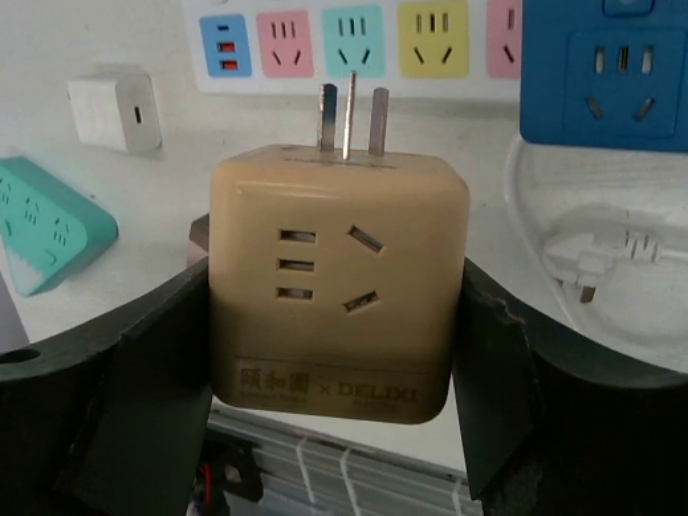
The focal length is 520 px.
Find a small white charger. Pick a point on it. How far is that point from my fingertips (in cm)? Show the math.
Where the fingertips would meet: pixel (339, 263), depth ≈ 14.9 cm
Small white charger: pixel (117, 112), depth ≈ 36.3 cm
Ahead = object depth - fingertip depth = 36.3 - 14.9 = 21.4 cm
Right of the fingertips ≈ -16.5 cm
Down from the fingertips ≈ -8.2 cm
Total distance = √(ahead² + right² + down²) = √(21.4² + (-16.5)² + (-8.2)²) = 28.2 cm
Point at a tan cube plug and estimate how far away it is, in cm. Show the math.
Location: (340, 277)
Edges: (210, 241), (462, 262)
Size in pixels = √((462 - 210)² + (262 - 241)²) = 253 px
Physical size ≈ 5.5 cm
Depth = focal length · physical size / size in pixels = 520 · 5.5 / 253 = 11.3 cm
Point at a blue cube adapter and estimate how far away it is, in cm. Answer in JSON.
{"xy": [626, 47], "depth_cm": 14.8}
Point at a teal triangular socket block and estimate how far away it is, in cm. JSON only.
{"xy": [36, 218], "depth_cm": 46.8}
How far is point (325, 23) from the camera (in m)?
0.26
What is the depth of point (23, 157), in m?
0.51
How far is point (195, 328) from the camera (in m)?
0.11
